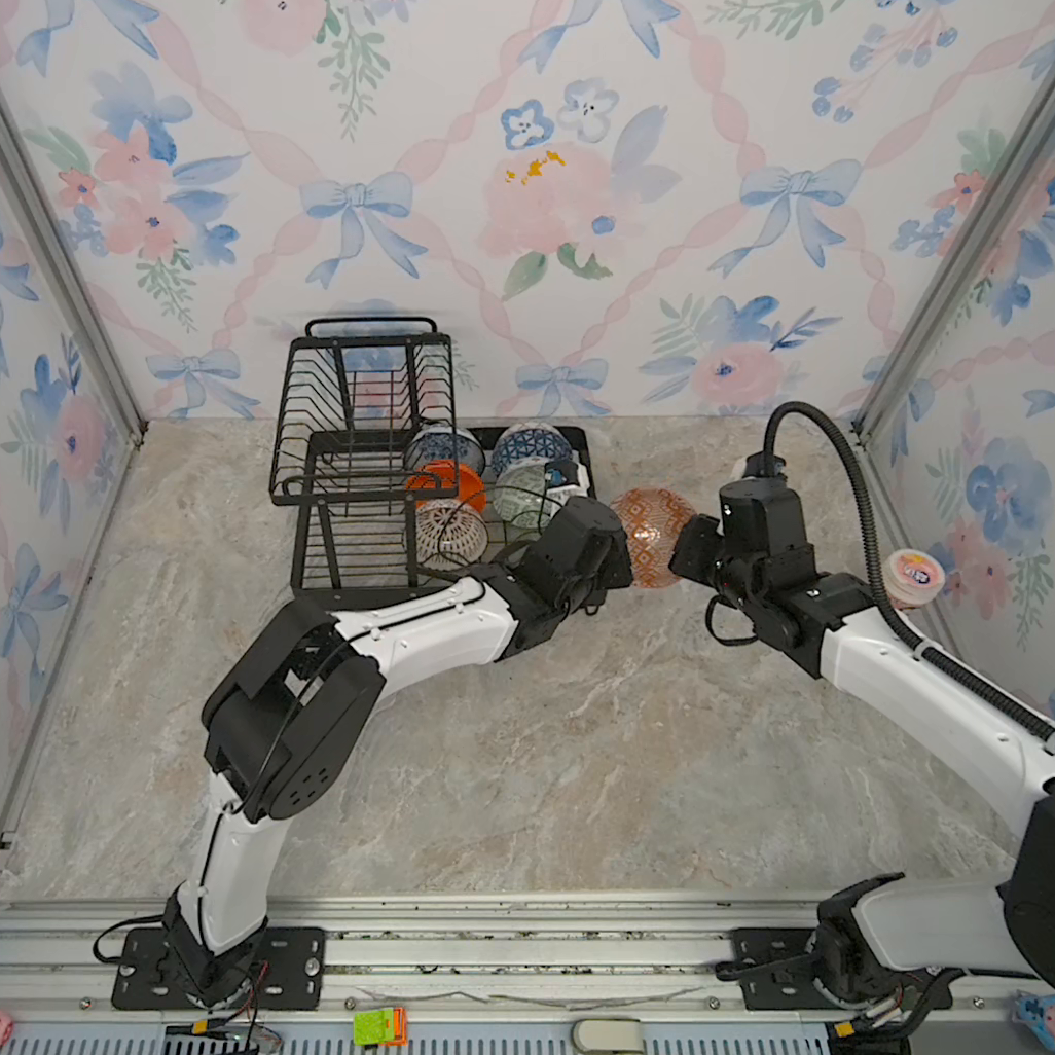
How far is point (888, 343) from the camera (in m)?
1.138
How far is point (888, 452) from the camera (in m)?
1.209
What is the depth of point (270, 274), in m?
1.057
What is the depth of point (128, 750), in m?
0.896
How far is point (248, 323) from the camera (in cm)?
111.6
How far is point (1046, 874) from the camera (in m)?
0.432
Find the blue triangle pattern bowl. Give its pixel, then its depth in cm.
(530, 439), 112.6 cm
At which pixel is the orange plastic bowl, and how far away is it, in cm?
(437, 481), 80.8 cm
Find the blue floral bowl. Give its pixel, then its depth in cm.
(439, 442), 112.0 cm
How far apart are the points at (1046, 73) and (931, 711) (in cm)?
77.2
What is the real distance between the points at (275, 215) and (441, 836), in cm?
78.1
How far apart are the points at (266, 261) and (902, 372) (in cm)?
93.2
